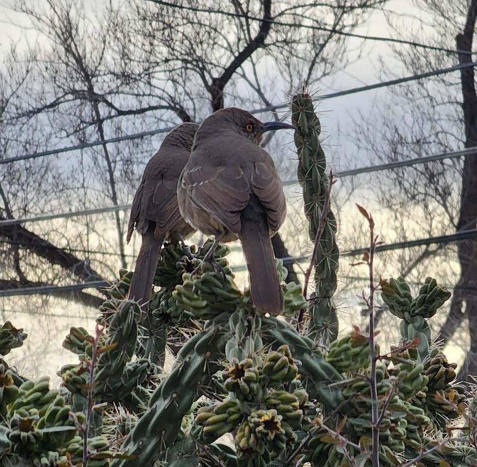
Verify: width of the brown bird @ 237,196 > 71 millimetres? Yes.
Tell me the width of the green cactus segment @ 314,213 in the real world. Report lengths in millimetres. 29
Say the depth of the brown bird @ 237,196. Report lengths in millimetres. 1090
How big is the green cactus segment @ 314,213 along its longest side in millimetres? 271
